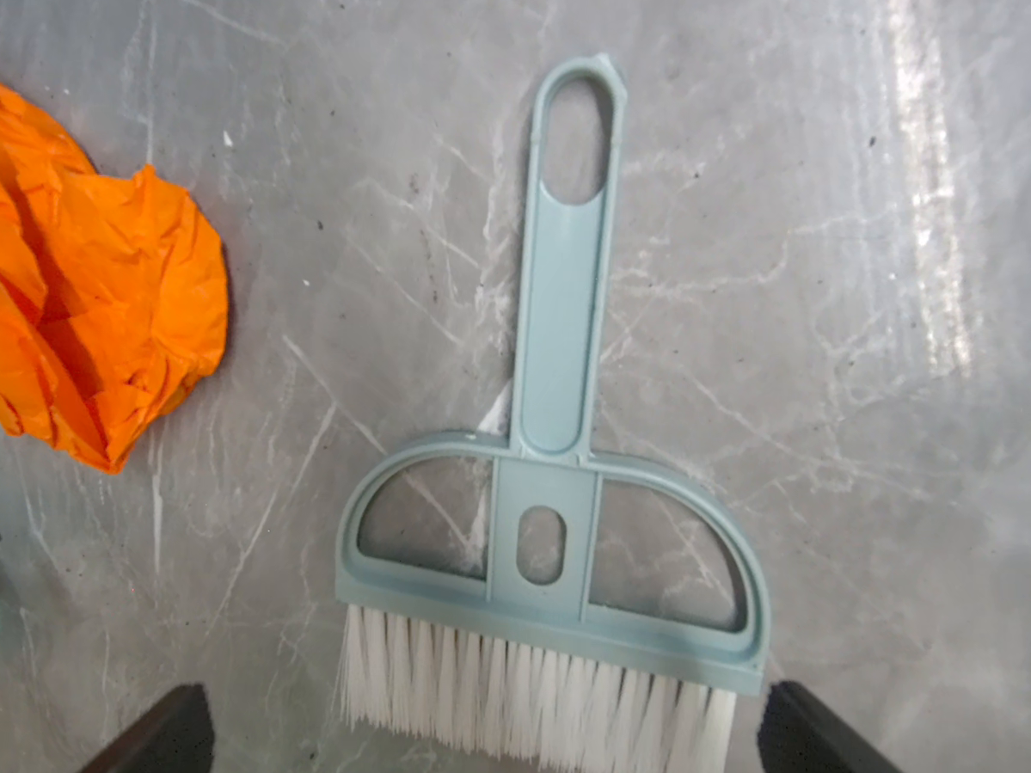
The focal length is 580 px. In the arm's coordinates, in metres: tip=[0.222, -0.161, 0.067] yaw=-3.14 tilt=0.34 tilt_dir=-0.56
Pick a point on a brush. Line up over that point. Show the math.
Brush: pixel (554, 508)
Going straight down, the gripper lands at: (546, 536)
Offset right in the image ≈ 0.002 m
Offset up in the image ≈ 0.008 m
Image right, in the arm's axes = (cos(yaw), sin(yaw)) = (cos(-3.14), sin(-3.14)) = (-1.000, -0.002)
Image up, in the arm's axes = (-sin(yaw), cos(yaw)) = (0.002, -1.000)
Move = offset right * image right + offset up * image up = 0.002 * (-1.000, -0.002) + 0.008 * (0.002, -1.000) = (-0.002, -0.008) m
Target = tip + move = (0.222, -0.161) + (-0.002, -0.008) = (0.220, -0.169) m
Distance to move = sqrt((-0.002)^2 + (-0.008)^2) = 0.008 m
Lined up before the move (within 0.02 m)? 0.008 < 0.02, so yes
